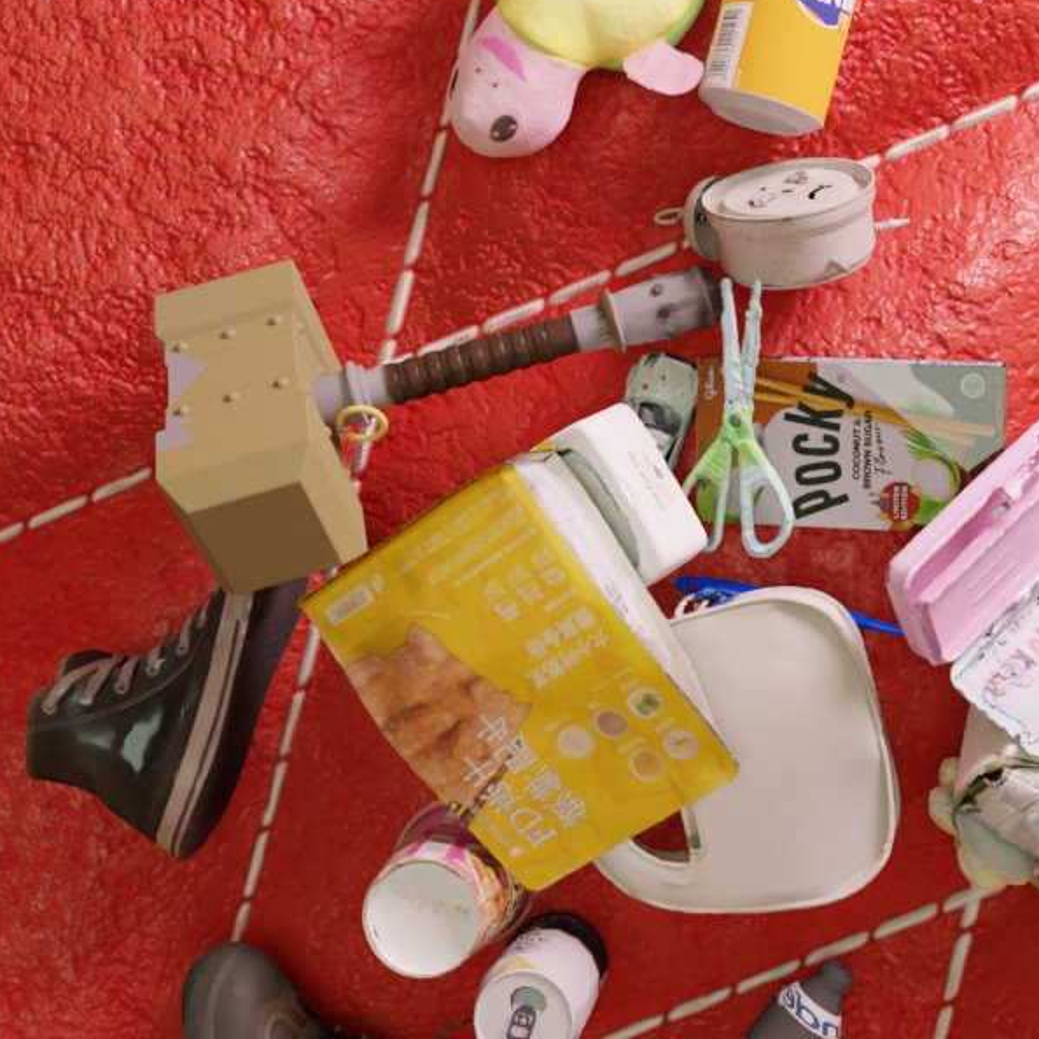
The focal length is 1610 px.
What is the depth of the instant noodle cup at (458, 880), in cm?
96.8
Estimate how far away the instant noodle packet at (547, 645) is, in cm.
92.6
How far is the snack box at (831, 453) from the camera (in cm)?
97.9
